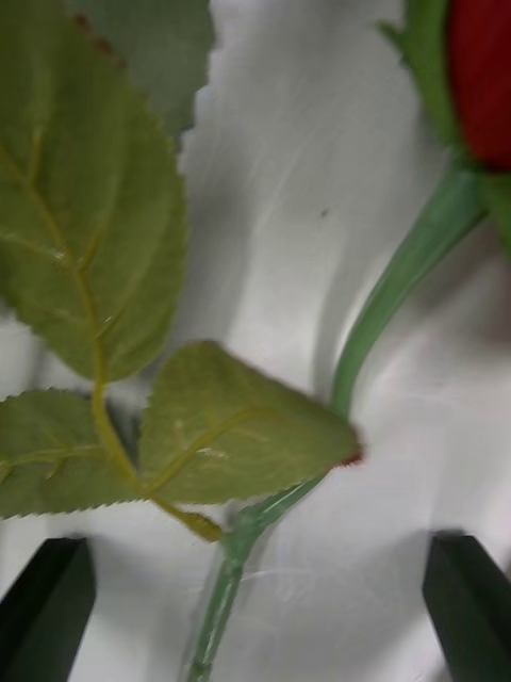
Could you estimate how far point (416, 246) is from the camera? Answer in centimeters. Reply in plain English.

Roughly 8.0 cm from the viewpoint.

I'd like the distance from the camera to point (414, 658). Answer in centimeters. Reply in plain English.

I'd say 10.5 cm.

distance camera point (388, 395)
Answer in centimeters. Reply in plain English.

8.9 cm.

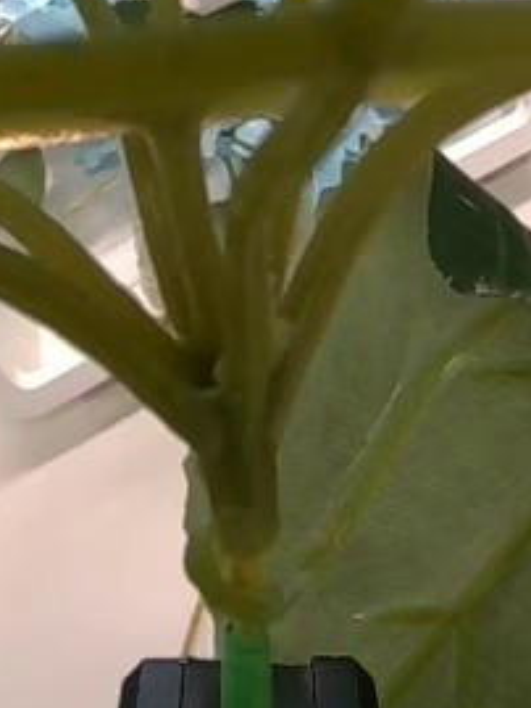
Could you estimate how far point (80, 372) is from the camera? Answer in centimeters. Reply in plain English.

Roughly 59.3 cm from the viewpoint.

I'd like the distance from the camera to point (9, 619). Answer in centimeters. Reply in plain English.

I'd say 55.6 cm.

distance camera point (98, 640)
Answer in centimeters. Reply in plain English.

52.6 cm.

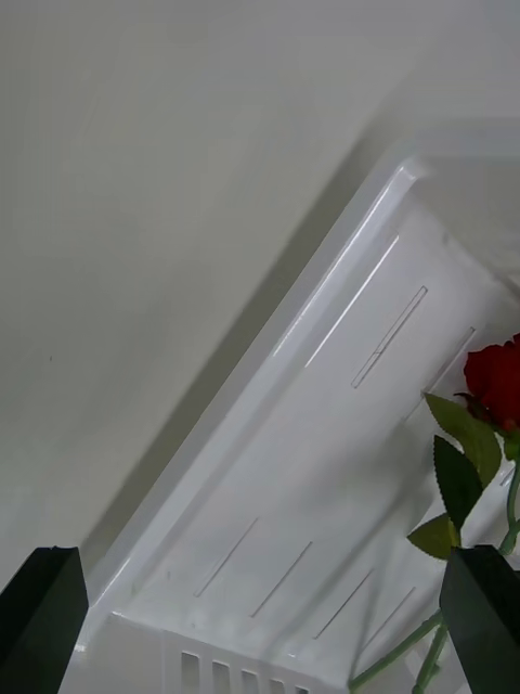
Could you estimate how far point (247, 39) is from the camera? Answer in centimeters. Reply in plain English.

Roughly 20.6 cm from the viewpoint.

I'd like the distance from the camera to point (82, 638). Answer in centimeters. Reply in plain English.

I'd say 24.2 cm.

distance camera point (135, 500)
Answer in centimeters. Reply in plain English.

26.8 cm.

